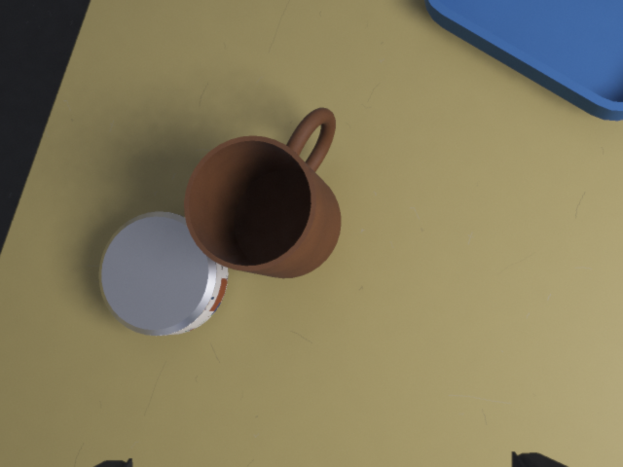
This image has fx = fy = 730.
What's the depth of the mug at <266, 202> in this frame, in meters? Digits only. 0.521
What's the distance to the can at <160, 276> from the camera position, in meters? Digits only. 0.497
I need to know which of pixel <102, 139> and pixel <260, 272> is farther from the camera. pixel <102, 139>
Depth to pixel <475, 333>, please. Measure in meters. Digits only. 0.488
How far away from the viewer does pixel <107, 22> sit, in meters? Digits only. 0.564
For this image, is pixel <521, 377> less than 1 m away from the camera? Answer yes or no. Yes
Quick one: depth of pixel <215, 39>, in meters? Digits only. 0.546
